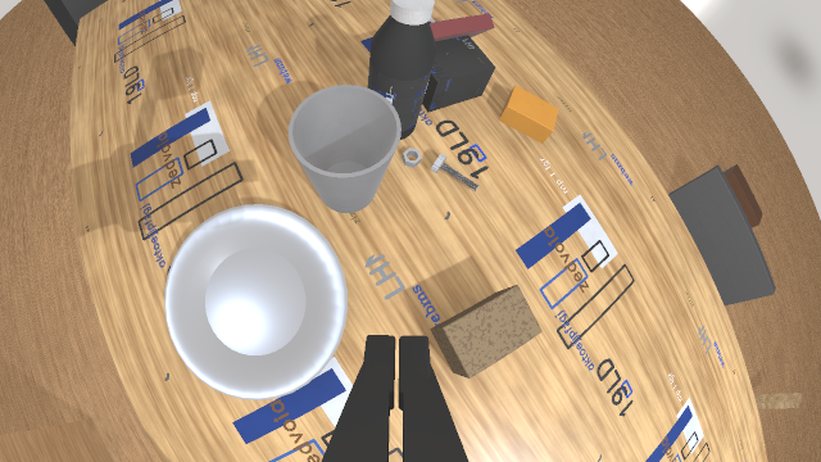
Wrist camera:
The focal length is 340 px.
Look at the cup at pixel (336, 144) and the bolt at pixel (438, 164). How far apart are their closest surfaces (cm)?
5.1 centimeters
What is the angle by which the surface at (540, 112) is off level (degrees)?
0 deg
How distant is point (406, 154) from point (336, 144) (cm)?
6.8 centimeters
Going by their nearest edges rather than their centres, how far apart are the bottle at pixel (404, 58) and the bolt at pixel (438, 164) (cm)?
3.9 centimeters
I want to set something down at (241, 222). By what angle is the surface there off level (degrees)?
20 deg
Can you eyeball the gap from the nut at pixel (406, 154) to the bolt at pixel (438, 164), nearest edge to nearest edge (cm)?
1.3 centimeters
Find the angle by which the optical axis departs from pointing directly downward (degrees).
19 deg
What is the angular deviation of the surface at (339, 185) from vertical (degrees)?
7 deg
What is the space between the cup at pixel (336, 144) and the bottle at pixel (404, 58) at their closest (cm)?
2.2 centimeters
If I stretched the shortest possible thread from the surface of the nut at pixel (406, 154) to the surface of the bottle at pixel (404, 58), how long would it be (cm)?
1.6 centimeters
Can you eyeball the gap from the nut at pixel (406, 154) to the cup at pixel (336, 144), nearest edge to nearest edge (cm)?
3.0 centimeters
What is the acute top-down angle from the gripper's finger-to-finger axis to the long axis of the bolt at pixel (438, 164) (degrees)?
32 deg
